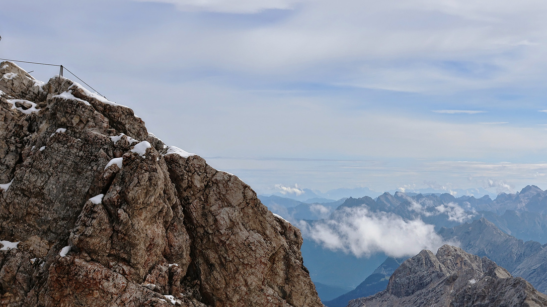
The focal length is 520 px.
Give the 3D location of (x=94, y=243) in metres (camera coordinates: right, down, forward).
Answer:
(-8.72, 4.52, 27.06)

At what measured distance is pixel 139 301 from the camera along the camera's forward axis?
26.5 meters

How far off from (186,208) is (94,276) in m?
6.89

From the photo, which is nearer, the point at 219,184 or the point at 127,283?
the point at 127,283

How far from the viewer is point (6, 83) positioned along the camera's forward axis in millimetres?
34050

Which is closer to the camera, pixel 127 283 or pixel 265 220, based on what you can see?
pixel 127 283

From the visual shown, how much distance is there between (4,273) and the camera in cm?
2844

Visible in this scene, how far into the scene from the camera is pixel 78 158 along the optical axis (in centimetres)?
2995

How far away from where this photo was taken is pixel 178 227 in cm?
3024

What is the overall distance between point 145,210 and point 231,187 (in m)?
5.71

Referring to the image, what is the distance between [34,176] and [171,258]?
8317 mm

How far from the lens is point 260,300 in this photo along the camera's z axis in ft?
103

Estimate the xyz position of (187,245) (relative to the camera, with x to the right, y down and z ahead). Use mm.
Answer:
(-4760, 5288, 30401)

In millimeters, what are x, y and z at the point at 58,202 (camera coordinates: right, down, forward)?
(-11261, 2705, 29475)

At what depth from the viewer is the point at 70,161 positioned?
29.9 metres

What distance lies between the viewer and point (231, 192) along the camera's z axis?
105ft

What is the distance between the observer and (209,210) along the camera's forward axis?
31568mm

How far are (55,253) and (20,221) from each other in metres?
2.85

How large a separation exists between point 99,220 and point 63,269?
110 inches

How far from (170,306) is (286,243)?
854 centimetres
